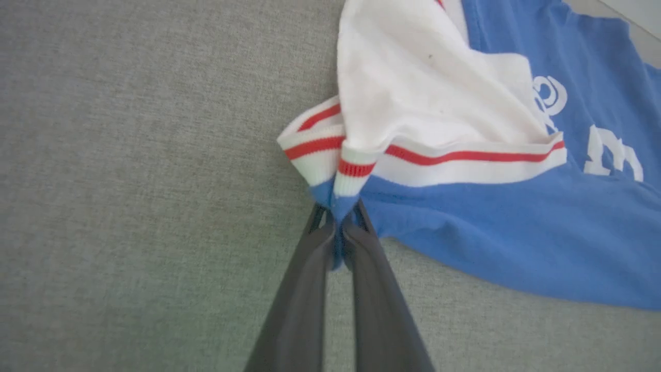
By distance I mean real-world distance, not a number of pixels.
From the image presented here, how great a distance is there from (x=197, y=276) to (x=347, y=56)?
0.138 metres

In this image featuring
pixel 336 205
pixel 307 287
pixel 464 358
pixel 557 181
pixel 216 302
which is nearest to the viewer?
pixel 307 287

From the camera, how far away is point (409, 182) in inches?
4.97

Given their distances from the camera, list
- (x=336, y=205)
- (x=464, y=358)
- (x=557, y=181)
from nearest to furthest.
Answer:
1. (x=336, y=205)
2. (x=464, y=358)
3. (x=557, y=181)

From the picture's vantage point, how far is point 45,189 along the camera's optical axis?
4.23 inches

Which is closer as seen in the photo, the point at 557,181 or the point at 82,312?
the point at 82,312

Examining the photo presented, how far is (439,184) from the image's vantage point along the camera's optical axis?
0.135 metres

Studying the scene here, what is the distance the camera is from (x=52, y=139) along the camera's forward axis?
0.365 ft

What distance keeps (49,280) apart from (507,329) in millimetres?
243

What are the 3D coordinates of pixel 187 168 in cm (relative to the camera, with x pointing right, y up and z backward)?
(-6.8, 0.4, -12.1)

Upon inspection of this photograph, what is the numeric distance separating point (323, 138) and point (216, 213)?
2.53 inches

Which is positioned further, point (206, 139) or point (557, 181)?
point (557, 181)

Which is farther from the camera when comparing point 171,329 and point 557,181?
point 557,181

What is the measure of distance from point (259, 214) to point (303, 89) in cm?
7.2

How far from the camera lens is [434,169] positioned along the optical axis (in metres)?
0.127

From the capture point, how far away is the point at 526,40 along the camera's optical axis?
189mm

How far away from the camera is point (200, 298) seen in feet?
0.375

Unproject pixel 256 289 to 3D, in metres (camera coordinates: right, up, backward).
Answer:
(-0.035, -0.054, -0.120)

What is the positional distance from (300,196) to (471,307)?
121mm

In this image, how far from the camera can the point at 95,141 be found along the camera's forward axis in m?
0.115

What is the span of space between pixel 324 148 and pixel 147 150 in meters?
0.087

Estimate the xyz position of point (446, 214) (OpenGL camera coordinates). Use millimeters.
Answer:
(67, -21, -142)

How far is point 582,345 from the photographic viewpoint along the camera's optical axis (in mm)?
168
